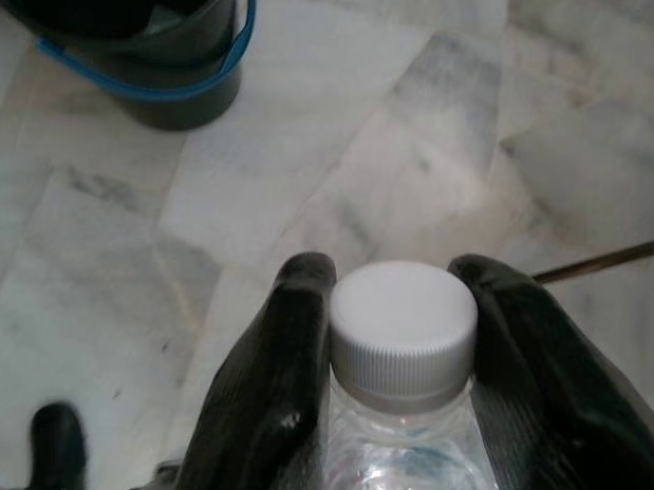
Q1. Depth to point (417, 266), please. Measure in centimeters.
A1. 9cm

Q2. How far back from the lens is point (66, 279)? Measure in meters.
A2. 0.69m

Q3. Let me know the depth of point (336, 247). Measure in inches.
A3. 29in

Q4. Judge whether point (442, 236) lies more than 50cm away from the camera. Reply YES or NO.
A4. YES

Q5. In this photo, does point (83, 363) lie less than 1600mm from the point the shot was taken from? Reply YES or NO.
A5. YES

